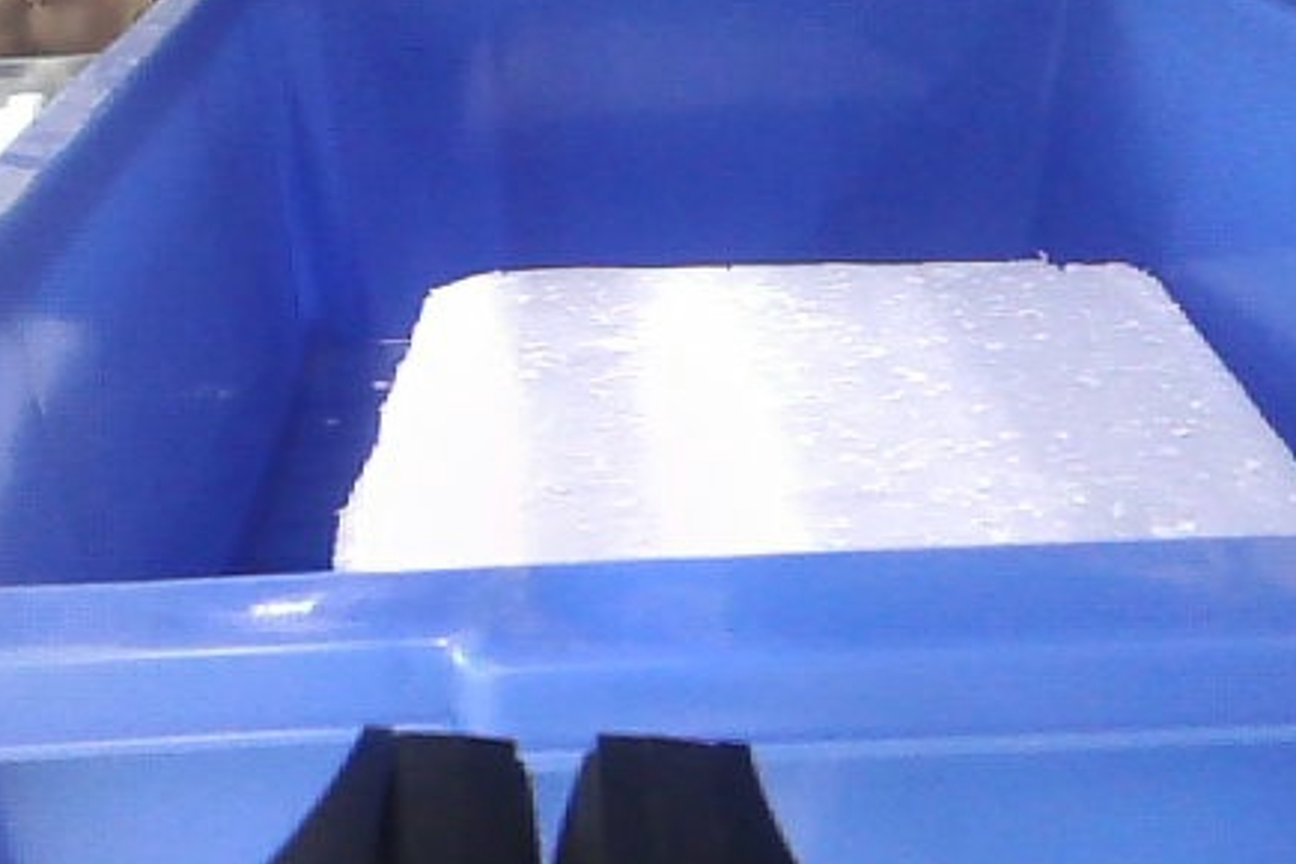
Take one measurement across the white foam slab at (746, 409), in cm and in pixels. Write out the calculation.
Real size ≈ 23.7 cm
Endpoints: (380, 425), (1243, 388)
Size in pixels = √((1243 - 380)² + (425 - 388)²) = 864 px
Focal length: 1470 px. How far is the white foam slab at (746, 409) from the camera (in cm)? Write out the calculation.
Distance from the camera = focal length × real size / size in pixels = 1470 × 23.7 / 864 = 40.3 cm
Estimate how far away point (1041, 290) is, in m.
0.472
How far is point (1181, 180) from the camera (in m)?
0.472
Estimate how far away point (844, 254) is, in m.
0.620
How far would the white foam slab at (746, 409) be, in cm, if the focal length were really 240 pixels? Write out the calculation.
Distance from the camera = focal length × real size / size in pixels = 240 × 23.7 / 864 = 6.6 cm
